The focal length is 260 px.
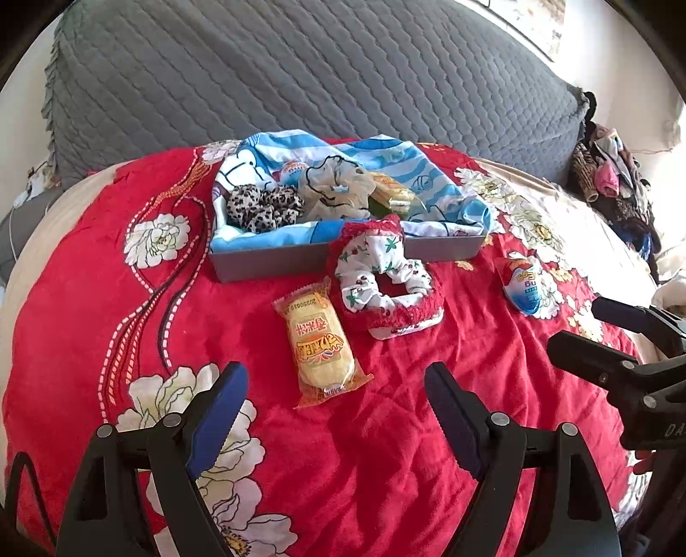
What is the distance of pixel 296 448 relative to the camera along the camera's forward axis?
0.153 m

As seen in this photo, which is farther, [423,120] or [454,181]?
[423,120]

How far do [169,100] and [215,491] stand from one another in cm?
68.9

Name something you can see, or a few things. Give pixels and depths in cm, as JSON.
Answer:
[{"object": "tray", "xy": [275, 262], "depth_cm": 23.5}, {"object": "scrunchie", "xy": [384, 285], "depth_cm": 23.8}, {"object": "cake pack", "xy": [320, 341], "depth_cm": 18.6}]

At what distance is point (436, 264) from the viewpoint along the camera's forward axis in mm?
289

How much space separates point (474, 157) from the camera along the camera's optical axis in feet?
2.387

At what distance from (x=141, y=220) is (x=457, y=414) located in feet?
1.203

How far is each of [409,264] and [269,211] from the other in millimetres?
142

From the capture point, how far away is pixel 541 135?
707 millimetres

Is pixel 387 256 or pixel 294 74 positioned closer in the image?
pixel 387 256

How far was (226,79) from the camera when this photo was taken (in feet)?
1.325

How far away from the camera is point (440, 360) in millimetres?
202

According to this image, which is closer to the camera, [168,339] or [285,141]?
[168,339]

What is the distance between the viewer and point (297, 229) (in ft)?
0.768

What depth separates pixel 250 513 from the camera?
110 millimetres

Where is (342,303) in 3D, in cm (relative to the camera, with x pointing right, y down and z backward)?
(0.2, 0.8, -20.9)

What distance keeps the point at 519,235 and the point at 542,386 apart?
0.835ft

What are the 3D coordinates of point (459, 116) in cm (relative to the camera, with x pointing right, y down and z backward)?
(37.0, -54.5, -61.8)
